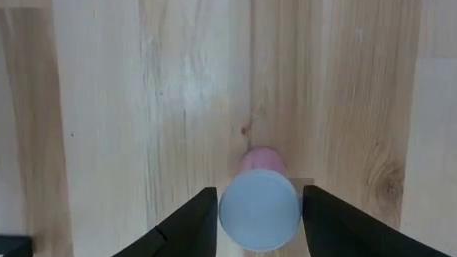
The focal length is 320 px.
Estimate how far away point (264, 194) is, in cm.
10.3
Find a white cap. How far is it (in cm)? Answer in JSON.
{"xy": [259, 208], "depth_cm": 10.3}
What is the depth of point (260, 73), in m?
0.156
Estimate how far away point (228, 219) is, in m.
0.105
